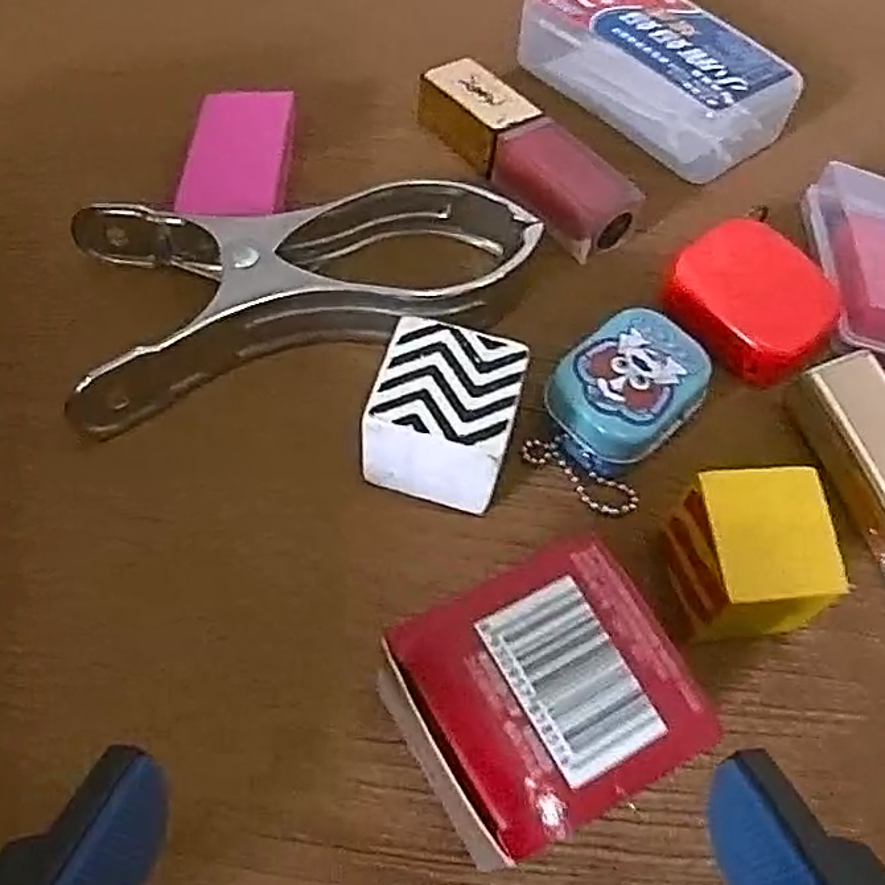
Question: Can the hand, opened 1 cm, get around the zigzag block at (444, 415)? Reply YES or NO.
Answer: NO

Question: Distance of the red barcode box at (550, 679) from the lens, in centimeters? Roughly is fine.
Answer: Measured from the camera, the red barcode box at (550, 679) is 13 cm away.

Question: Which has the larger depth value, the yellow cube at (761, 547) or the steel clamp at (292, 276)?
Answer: Between the yellow cube at (761, 547) and the steel clamp at (292, 276), the one lying at greater depth is the steel clamp.

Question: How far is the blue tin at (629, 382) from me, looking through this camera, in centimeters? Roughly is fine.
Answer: From where the picture was taken, the blue tin at (629, 382) is about 18 cm away.

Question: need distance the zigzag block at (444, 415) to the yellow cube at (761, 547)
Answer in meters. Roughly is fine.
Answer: Taking depth into account, the zigzag block at (444, 415) and the yellow cube at (761, 547) are 0.07 m apart.

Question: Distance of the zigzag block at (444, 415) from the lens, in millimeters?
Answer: Along the camera's viewing axis, the zigzag block at (444, 415) is 160 mm out.

